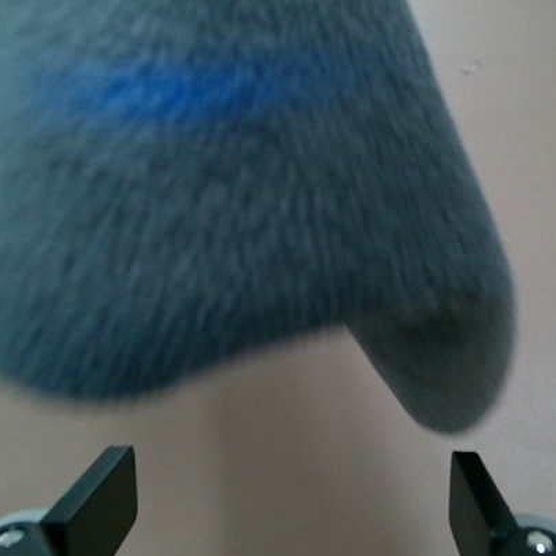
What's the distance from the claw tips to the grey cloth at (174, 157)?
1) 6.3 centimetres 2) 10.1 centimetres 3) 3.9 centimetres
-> 2
